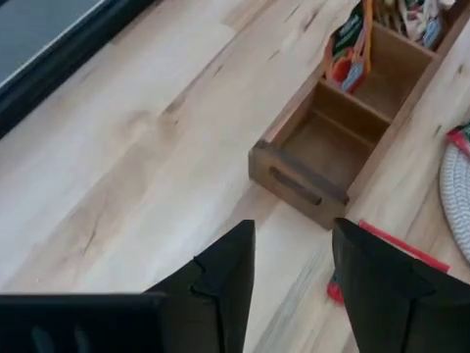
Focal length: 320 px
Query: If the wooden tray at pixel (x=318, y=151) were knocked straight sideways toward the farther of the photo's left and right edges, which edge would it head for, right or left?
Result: Left.
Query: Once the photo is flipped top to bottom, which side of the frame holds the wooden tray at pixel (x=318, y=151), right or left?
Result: Right.
